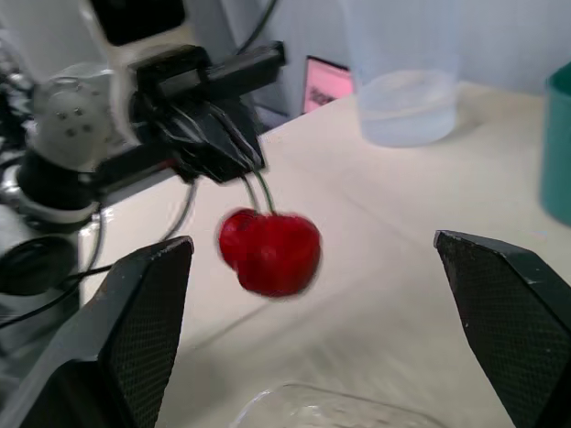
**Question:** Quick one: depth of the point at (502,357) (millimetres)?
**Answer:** 73 millimetres

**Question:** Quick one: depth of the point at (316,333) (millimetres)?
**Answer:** 348 millimetres

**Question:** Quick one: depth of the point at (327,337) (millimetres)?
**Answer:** 341 millimetres

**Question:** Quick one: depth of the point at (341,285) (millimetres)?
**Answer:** 385 millimetres

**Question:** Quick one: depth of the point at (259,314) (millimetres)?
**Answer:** 383 millimetres

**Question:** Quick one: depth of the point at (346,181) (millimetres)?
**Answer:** 538 millimetres

